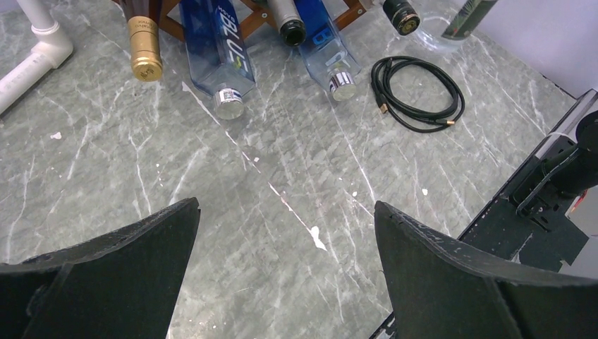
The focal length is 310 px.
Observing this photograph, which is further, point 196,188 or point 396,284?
point 196,188

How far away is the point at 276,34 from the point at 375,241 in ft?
1.309

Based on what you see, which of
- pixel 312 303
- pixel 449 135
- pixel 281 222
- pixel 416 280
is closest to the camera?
pixel 416 280

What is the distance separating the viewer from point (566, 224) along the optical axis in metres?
0.441

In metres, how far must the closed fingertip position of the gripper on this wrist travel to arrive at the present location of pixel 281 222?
0.239

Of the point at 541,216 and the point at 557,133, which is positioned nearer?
the point at 541,216

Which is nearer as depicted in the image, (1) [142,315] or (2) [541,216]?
(1) [142,315]

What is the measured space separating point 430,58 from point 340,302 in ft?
1.592

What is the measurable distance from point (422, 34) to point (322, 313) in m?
0.565

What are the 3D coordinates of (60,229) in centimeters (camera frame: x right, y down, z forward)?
(-26.7, 6.6, 33.9)

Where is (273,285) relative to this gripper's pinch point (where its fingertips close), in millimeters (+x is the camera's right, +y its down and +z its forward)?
(-22, 112, 197)

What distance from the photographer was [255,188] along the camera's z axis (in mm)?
399

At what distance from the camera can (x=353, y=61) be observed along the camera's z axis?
1.333 feet

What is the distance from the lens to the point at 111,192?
368 millimetres

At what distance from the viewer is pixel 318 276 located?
35.8cm

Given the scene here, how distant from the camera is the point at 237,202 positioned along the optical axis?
0.386 metres

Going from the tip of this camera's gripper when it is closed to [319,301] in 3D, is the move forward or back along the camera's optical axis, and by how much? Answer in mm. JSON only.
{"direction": "forward", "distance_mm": 196}

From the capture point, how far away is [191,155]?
1.340 feet

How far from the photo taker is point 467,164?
18.61 inches

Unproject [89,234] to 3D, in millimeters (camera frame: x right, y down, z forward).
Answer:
(-236, 71, 341)

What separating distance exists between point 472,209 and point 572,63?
1.482ft

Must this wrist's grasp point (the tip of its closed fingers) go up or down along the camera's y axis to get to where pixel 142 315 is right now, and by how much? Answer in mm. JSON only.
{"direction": "down", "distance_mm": 29}

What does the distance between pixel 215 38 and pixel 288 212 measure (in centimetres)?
23.3

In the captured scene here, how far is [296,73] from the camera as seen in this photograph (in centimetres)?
50.9

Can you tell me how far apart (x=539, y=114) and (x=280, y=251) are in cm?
54.6

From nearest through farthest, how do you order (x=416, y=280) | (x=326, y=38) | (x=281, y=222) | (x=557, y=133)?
(x=416, y=280)
(x=281, y=222)
(x=326, y=38)
(x=557, y=133)

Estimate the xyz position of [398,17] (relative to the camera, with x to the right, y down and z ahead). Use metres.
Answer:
(0.123, -0.189, 0.372)
